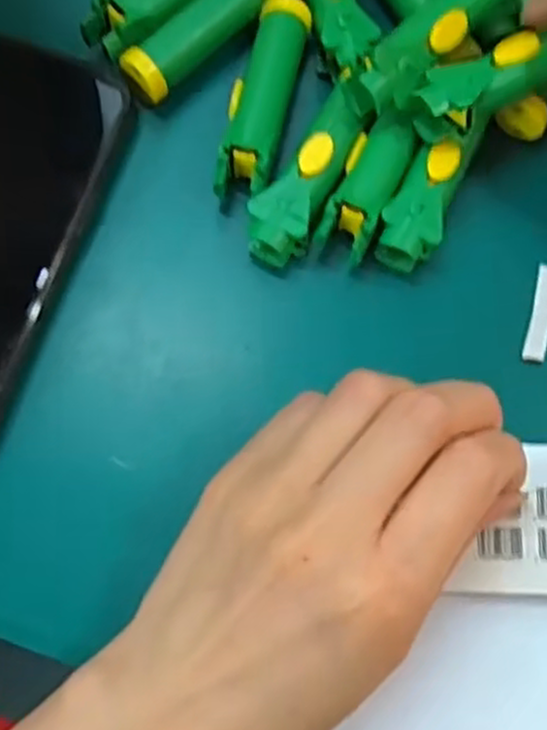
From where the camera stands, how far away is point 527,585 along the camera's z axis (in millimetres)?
248

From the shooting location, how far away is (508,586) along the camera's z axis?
0.248 meters

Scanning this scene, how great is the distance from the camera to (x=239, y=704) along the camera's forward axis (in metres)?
0.204

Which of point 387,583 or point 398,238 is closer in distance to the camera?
point 387,583

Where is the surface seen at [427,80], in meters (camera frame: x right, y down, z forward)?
(0.053, -0.099, 0.270)

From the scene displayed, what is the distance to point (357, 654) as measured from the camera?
0.193m

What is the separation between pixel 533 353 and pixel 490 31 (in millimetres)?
121

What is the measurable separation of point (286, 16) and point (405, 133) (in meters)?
0.066

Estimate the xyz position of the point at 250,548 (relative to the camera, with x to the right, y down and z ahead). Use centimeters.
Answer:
(-0.6, 4.8, 20.3)

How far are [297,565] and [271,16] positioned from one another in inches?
8.26

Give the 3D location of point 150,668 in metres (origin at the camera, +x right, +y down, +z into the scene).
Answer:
(-0.034, 0.085, 0.217)

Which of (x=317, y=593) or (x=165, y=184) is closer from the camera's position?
(x=317, y=593)

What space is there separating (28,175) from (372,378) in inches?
7.26

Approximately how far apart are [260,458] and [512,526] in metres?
0.092

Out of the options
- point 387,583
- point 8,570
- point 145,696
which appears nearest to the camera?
point 387,583

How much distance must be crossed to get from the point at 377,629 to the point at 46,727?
0.344 feet

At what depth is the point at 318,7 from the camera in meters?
0.298

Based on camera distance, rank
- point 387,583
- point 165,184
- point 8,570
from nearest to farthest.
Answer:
point 387,583 < point 8,570 < point 165,184

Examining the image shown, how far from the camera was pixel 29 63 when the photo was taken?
308 millimetres

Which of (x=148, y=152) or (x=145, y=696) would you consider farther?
(x=148, y=152)

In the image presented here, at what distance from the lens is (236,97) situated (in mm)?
288

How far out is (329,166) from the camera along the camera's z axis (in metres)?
0.279

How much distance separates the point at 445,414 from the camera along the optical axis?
20.4 centimetres
